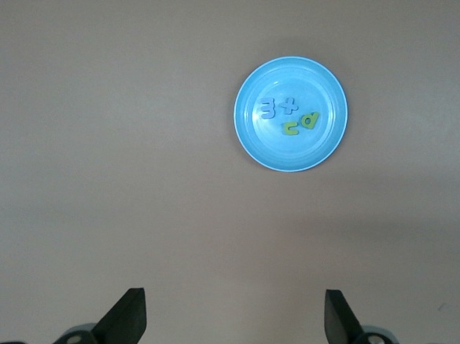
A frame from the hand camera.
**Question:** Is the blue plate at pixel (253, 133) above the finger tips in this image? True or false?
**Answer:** true

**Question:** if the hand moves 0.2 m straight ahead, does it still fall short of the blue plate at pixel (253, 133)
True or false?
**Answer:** true

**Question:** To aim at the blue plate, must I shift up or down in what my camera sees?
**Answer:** up

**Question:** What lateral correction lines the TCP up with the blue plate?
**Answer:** right: 0.009 m

